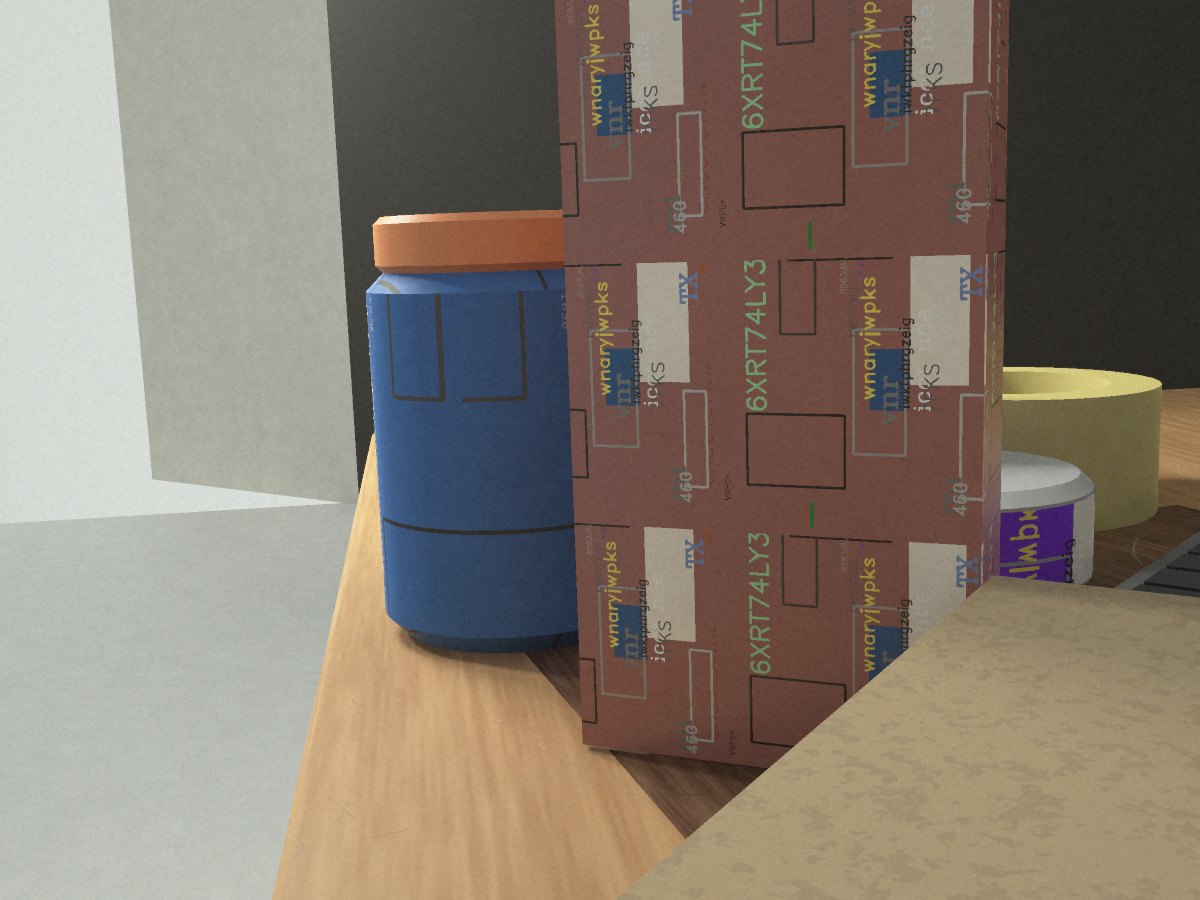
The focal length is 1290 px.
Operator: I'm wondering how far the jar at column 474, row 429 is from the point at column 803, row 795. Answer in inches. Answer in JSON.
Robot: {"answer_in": 7.8}
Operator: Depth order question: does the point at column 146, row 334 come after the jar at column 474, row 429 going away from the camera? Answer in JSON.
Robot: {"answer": true}
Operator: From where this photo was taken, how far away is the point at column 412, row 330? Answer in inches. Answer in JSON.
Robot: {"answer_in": 13.1}
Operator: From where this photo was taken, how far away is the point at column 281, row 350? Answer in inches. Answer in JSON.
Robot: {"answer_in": 189.9}
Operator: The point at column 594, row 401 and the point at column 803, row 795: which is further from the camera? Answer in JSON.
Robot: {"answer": "point at column 594, row 401"}
